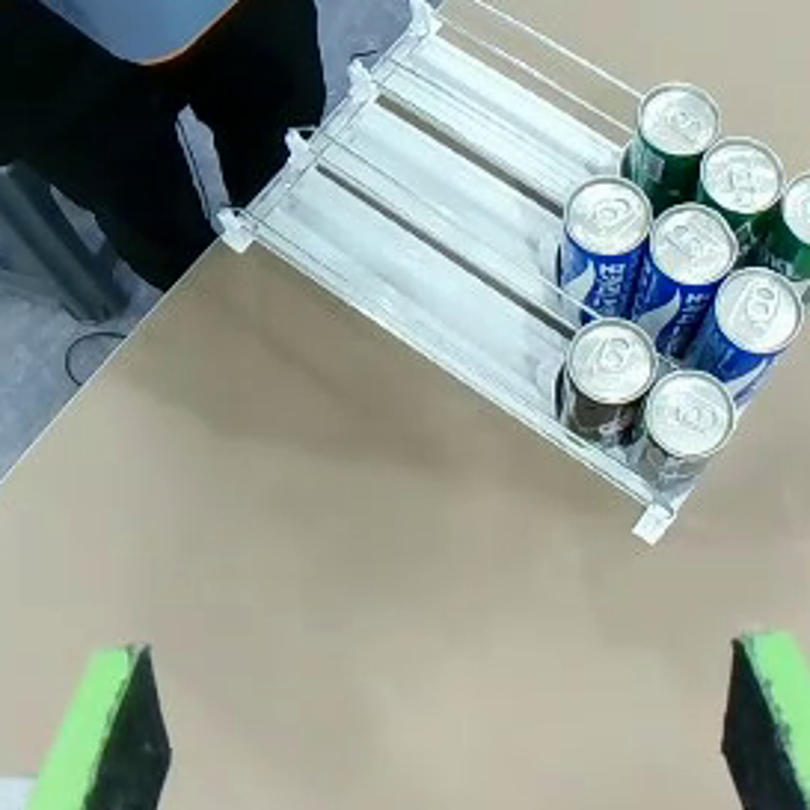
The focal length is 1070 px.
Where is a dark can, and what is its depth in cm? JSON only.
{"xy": [609, 366], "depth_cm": 60.2}
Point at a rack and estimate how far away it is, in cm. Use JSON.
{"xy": [419, 203], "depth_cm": 77.4}
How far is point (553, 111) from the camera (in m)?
0.79
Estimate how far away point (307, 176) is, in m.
0.79
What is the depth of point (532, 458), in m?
0.71
